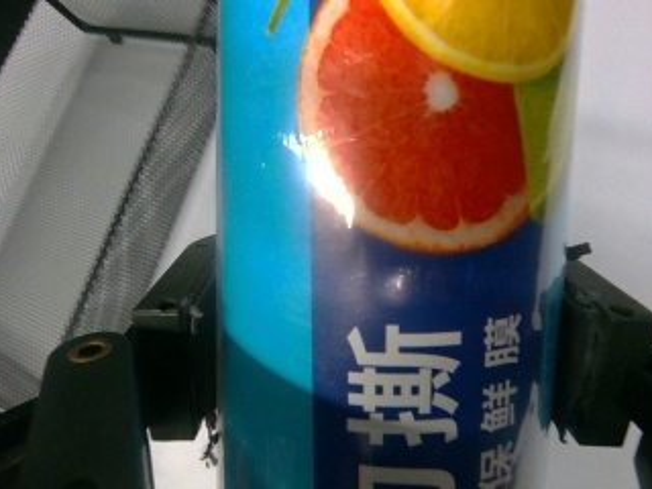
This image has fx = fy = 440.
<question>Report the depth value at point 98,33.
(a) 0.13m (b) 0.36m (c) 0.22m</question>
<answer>(b)</answer>
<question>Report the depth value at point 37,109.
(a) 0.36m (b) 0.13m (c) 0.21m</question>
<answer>(a)</answer>
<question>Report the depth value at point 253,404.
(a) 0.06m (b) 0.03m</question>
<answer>(a)</answer>
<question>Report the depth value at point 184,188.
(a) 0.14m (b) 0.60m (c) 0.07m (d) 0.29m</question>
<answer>(d)</answer>
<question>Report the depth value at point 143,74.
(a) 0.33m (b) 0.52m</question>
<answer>(a)</answer>
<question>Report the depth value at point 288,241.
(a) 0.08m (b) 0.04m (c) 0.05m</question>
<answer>(c)</answer>
